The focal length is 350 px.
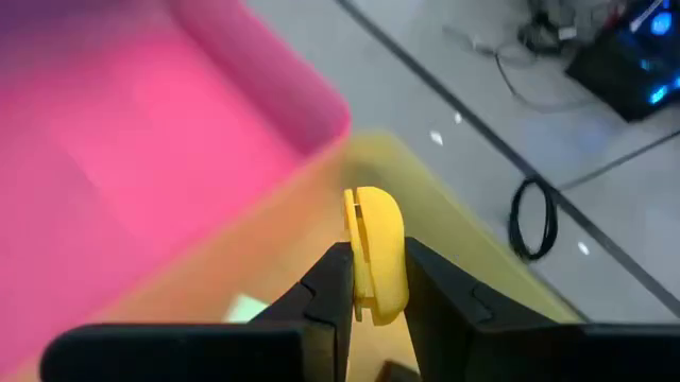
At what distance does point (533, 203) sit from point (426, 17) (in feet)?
3.727

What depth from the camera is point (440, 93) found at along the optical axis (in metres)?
1.591

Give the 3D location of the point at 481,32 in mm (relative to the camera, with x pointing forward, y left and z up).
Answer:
(1901, -787, 898)

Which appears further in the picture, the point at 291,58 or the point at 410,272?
the point at 291,58

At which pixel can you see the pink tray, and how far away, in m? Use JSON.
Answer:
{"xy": [159, 159], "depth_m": 0.212}

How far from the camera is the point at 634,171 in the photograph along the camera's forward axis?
66.53 inches

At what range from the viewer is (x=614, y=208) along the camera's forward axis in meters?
1.544

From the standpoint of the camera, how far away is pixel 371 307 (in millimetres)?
93

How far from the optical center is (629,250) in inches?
57.16

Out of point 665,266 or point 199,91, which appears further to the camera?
point 665,266

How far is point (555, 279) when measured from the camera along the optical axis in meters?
1.278

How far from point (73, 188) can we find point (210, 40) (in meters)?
0.127

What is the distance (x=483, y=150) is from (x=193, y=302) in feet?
4.949

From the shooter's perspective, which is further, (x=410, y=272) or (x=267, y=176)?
(x=267, y=176)

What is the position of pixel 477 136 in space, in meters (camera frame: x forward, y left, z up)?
(1.518, -0.607, 0.250)

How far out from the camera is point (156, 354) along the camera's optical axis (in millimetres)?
35

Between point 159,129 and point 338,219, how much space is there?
129mm

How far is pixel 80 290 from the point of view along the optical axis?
17.2 cm
